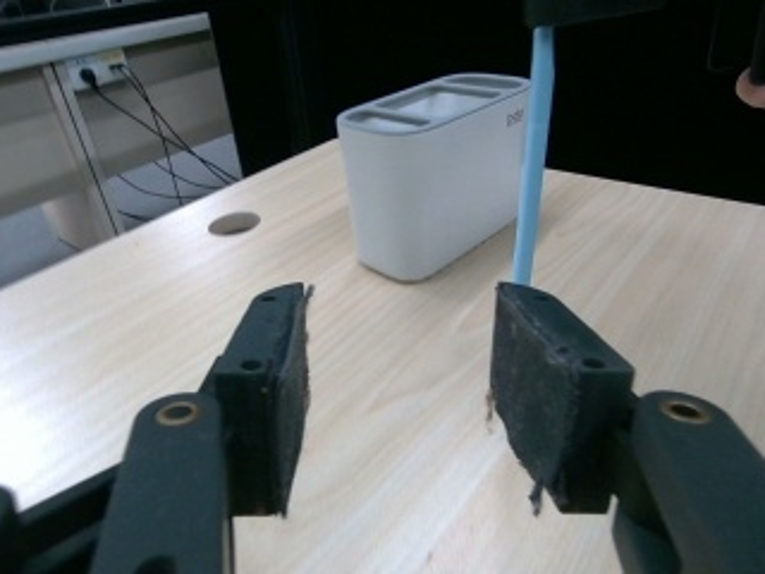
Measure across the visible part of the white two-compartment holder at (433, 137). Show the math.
True span ≈ 13.9 cm
Opposite edges: (428, 81), (455, 259)
Span in pixels = √((455 - 428)² + (259 - 81)²) = 180 px
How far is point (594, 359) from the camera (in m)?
0.073
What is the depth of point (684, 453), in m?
0.058
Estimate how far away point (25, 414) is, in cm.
29.7
